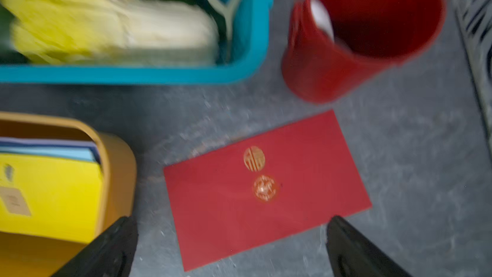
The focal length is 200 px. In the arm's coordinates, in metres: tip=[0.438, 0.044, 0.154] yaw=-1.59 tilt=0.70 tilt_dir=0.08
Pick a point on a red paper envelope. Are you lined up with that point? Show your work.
Red paper envelope: pixel (255, 192)
Spot straight below the gripper: (242, 189)
Error right in the picture ≈ 0.016 m
Error up in the picture ≈ -0.003 m
Picture right, in the arm's axes = (cos(yaw), sin(yaw)) = (cos(-1.59), sin(-1.59)) = (-0.019, -1.000)
Picture up, in the arm's axes = (-sin(yaw), cos(yaw)) = (1.000, -0.019)
Move = error right · picture right + error up · picture up = 0.016 · (-0.019, -1.000) + (-0.003) · (1.000, -0.019) = (-0.003, -0.016) m
Target = tip + move = (0.438, 0.044) + (-0.003, -0.016) = (0.435, 0.028) m
Distance to move = √((-0.003)² + (-0.016)²) = 0.016 m
Lined up (within 0.02 m)? 0.016 < 0.02, so yes
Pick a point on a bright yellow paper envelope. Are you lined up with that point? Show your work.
Bright yellow paper envelope: pixel (36, 196)
Spot straight below the gripper: (242, 189)
Error right in the picture ≈ -0.218 m
Error up in the picture ≈ -0.006 m
Picture right, in the arm's axes = (cos(yaw), sin(yaw)) = (cos(-1.59), sin(-1.59)) = (-0.019, -1.000)
Picture up, in the arm's axes = (-sin(yaw), cos(yaw)) = (1.000, -0.019)
Move = error right · picture right + error up · picture up = -0.218 · (-0.019, -1.000) + (-0.006) · (1.000, -0.019) = (-0.002, 0.218) m
Target = tip + move = (0.438, 0.044) + (-0.002, 0.218) = (0.436, 0.262) m
Distance to move = √((-0.002)² + 0.218²) = 0.218 m
Lined up (within 0.02 m)? 0.218 ≥ 0.02, so no
